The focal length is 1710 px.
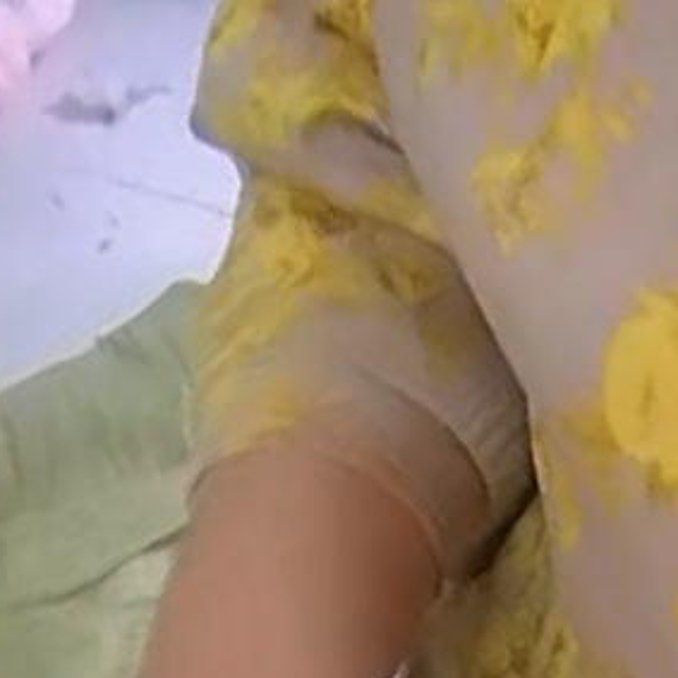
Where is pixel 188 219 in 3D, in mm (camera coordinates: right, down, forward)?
(-127, -100, 1428)

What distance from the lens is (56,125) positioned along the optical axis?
146.1 centimetres

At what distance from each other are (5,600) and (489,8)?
2.796ft

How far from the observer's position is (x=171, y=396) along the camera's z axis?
116.0cm

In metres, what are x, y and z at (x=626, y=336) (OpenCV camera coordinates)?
(0.039, 0.000, 0.235)

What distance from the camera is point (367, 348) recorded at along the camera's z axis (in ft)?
1.134

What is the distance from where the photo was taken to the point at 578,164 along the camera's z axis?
24.7 centimetres

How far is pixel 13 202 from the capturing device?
138.6cm

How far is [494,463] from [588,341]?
12.3 cm

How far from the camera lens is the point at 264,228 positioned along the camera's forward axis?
373 mm

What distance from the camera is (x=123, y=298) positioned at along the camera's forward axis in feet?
4.565

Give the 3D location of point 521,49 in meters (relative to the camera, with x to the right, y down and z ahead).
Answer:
(0.027, -0.043, 0.255)

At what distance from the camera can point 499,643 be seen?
1.244 ft

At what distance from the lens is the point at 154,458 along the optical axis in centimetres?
113.8

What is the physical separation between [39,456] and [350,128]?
31.75 inches

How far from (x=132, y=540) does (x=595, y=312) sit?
870mm
